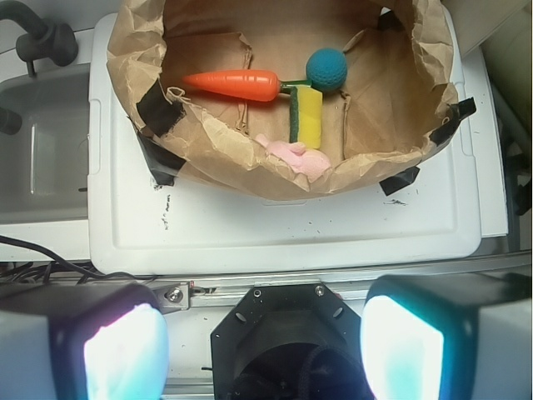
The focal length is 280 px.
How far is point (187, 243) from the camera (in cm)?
28.4
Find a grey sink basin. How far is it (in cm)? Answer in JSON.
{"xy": [42, 158], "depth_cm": 32.5}
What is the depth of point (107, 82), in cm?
29.8
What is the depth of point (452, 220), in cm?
28.0
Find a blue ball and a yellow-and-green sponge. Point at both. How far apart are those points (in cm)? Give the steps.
Blue ball: pixel (326, 67), depth ~ 25.6 cm
Yellow-and-green sponge: pixel (305, 116), depth ~ 25.6 cm
Gap in the image plane ~ 5.2 cm
Depth gap = 25.6 - 25.6 = 0.0 cm
Straight-line distance = sqrt(gap in the image plane**2 + depth gap**2) = sqrt(5.2**2 + 0.0**2) = 5.2 cm
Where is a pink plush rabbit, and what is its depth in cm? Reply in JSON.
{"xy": [292, 156], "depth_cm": 24.8}
